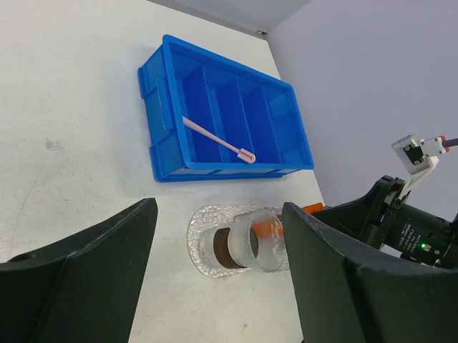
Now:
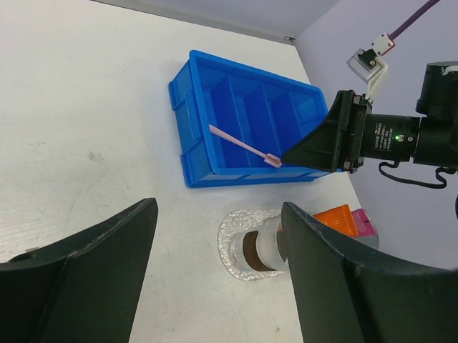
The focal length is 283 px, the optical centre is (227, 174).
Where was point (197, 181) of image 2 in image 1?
[167, 175]
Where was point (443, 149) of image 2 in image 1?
moved
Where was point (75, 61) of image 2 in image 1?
[30, 35]
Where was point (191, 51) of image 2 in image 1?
[164, 36]
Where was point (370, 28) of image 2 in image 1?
[340, 29]
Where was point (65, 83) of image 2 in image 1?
[17, 59]
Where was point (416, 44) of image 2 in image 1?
[381, 49]
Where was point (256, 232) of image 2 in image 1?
[228, 229]
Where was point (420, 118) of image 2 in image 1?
moved
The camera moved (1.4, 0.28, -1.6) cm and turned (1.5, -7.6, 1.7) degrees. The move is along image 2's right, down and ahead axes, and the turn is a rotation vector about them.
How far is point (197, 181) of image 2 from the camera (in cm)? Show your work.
Same point in image 1: (167, 175)
Lens distortion: small
Without the rotation = (167, 175) rotated by (-1.5, 7.6, -1.7) degrees = (206, 184)
Shift in x = 206 - 197 = 9 px, too small to triangulate
Depth by eye ≈ 41.9 cm
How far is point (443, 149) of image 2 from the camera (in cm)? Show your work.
Same point in image 1: it moved, so can't triangulate
Depth by eye ≈ 30.2 cm
